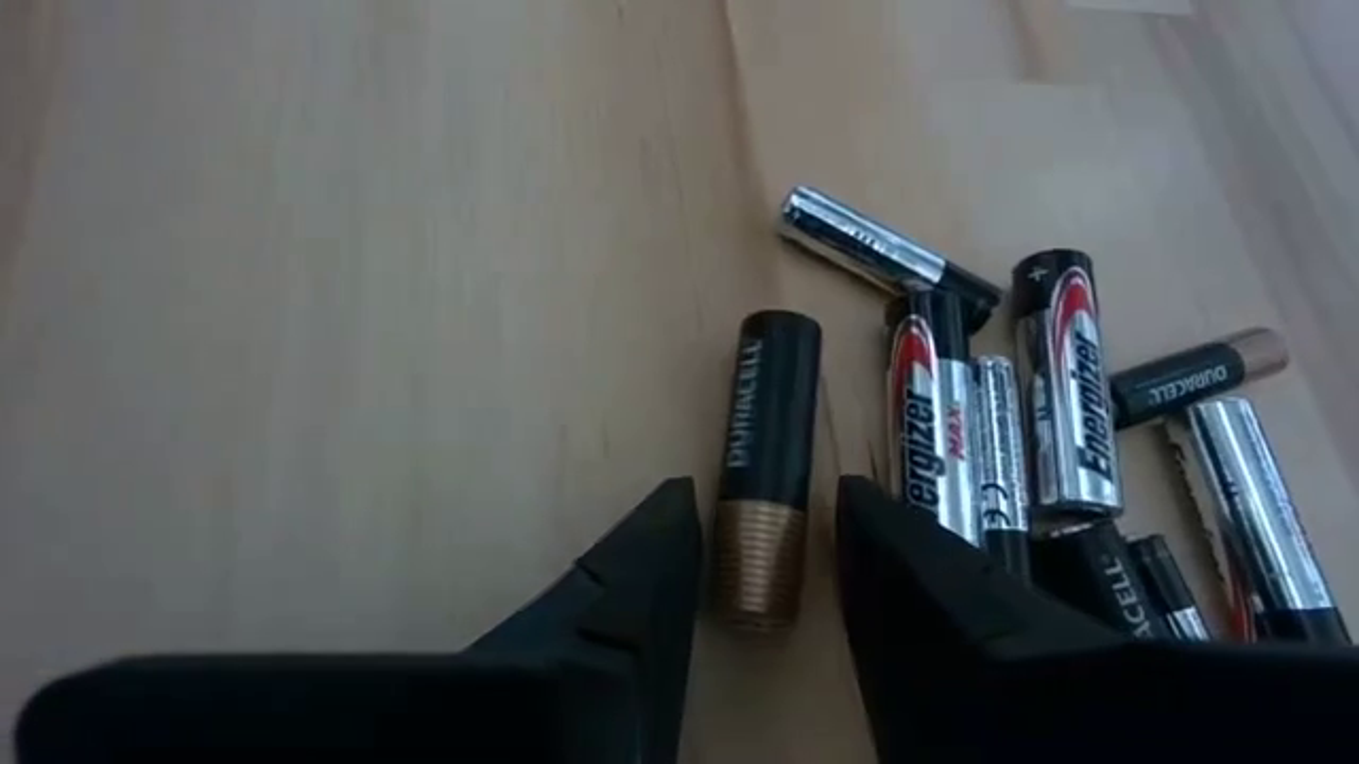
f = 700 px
What would you say the width of the black-and-copper Duracell battery located at (771, 421) is?
=> Roughly 13 millimeters.
longest dimension the black-and-copper Duracell battery located at (771, 421)
=> Around 49 millimeters long.
distance the black-and-copper Duracell battery located at (771, 421) and the black-and-copper AA battery located at (1177, 380)
=> The distance is about 80 millimeters.
